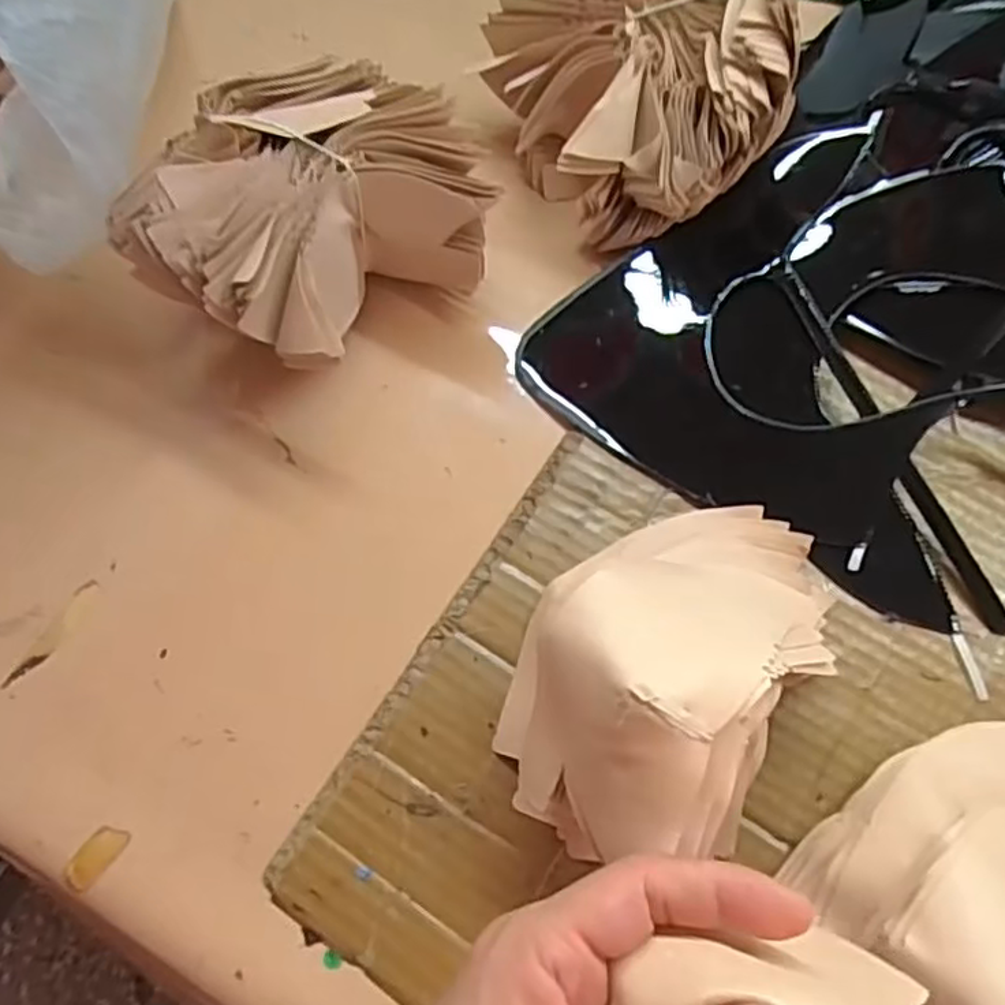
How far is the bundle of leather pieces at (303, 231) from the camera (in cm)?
39.4
